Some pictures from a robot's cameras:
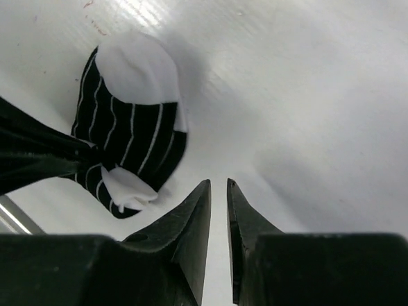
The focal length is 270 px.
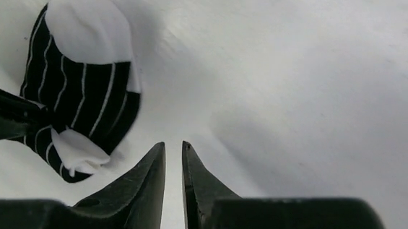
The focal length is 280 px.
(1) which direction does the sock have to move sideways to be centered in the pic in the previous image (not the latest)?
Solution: right
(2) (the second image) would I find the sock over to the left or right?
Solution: left
